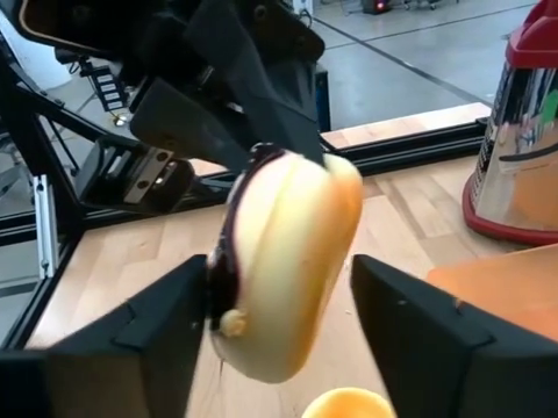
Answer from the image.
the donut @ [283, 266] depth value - 92 mm
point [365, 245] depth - 467 mm
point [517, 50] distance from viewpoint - 351 mm
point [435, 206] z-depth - 510 mm
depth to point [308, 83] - 148 mm
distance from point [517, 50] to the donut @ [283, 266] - 369 mm
